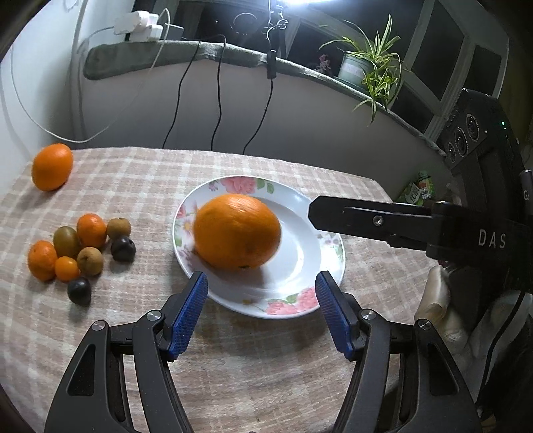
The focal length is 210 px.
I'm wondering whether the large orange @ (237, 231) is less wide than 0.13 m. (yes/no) yes
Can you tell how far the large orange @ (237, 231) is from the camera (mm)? approximately 143 mm
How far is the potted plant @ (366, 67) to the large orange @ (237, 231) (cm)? approximately 57.4 cm
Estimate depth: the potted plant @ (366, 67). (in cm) approximately 38.5 cm
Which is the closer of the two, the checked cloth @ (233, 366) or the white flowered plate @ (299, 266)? the checked cloth
